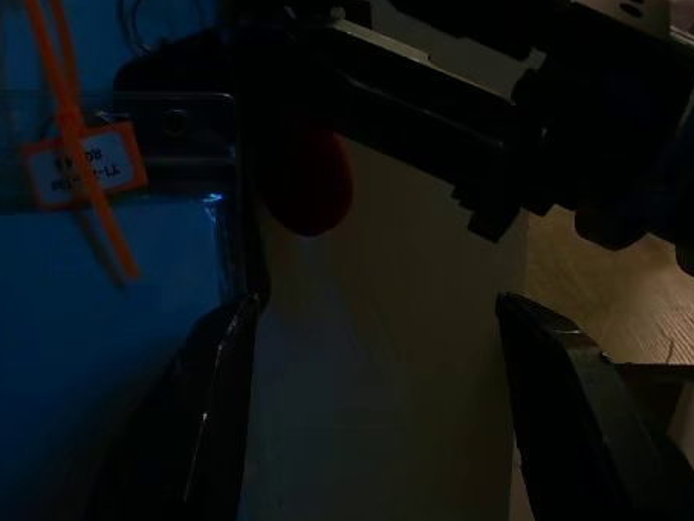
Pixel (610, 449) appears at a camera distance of 7 cm.
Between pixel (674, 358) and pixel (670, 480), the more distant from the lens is pixel (674, 358).
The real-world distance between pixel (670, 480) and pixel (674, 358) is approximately 44 cm.
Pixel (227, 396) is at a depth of 9 cm.
